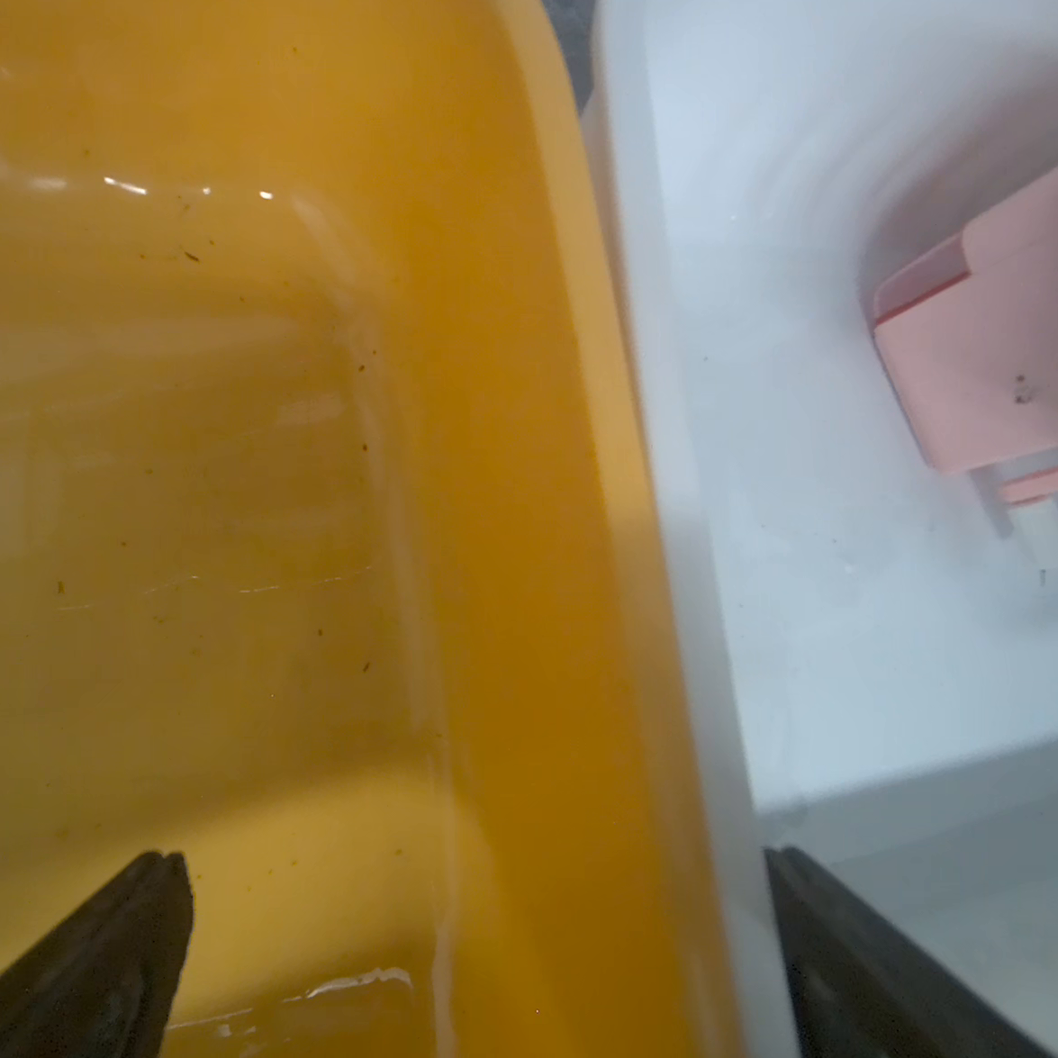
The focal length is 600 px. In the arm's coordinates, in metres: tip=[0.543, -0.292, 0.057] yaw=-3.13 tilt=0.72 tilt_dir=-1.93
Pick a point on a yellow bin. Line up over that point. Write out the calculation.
Yellow bin: at (131, 518)
Where the gripper would land: (408, 816)
Gap right in the image ≈ -0.060 m
Gap up in the image ≈ 0.059 m
Image right, in the arm's axes = (cos(yaw), sin(yaw)) = (cos(-3.13), sin(-3.13)) = (-1.000, -0.012)
Image up, in the arm's axes = (-sin(yaw), cos(yaw)) = (0.012, -1.000)
Move = gap right · image right + gap up · image up = -0.060 · (-1.000, -0.012) + 0.059 · (0.012, -1.000) = (0.061, -0.058) m
Target = tip + move = (0.543, -0.292) + (0.061, -0.058) = (0.604, -0.350) m
Distance to move = √(0.061² + (-0.058)²) = 0.084 m
Lined up before moving (within 0.02 m)? 0.084 ≥ 0.02, so no
